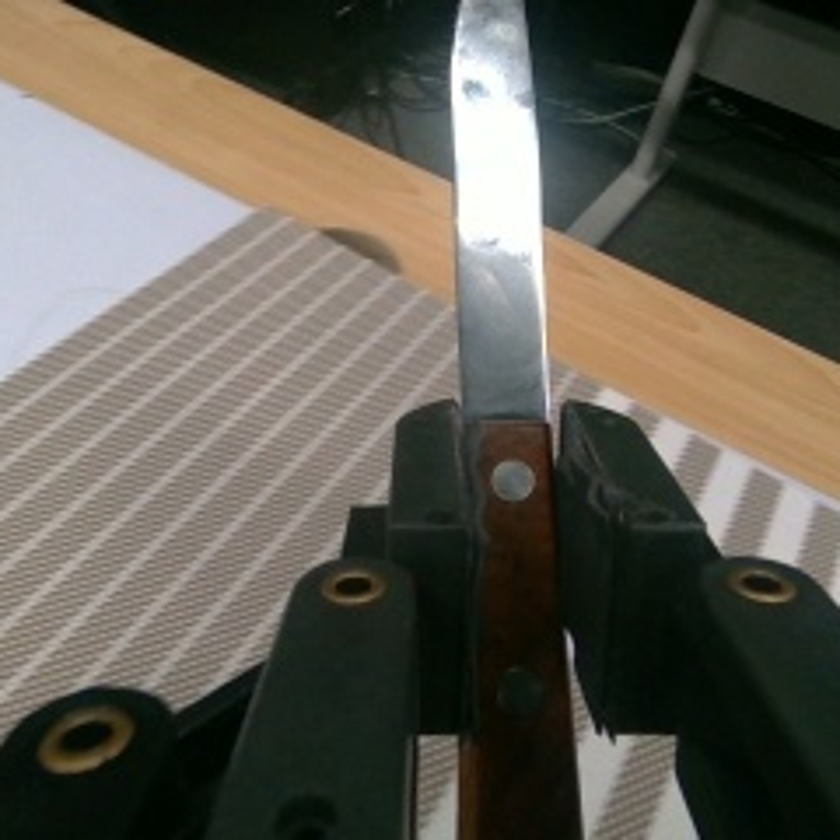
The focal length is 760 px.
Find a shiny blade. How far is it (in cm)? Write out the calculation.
Position in the image: (498, 183)
Edge pixels: (457, 211), (541, 208)
Apparent size = √((541 − 457)² + (211 − 208)²) = 84 px
Physical size ≈ 1.2 cm
Distance = focal length × physical size ÷ apparent size = 760 × 1.2 ÷ 84 = 10.9 cm
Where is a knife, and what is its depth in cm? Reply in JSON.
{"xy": [519, 771], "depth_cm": 8.1}
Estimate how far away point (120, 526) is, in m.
0.207
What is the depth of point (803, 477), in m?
0.273
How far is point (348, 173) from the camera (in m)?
0.353
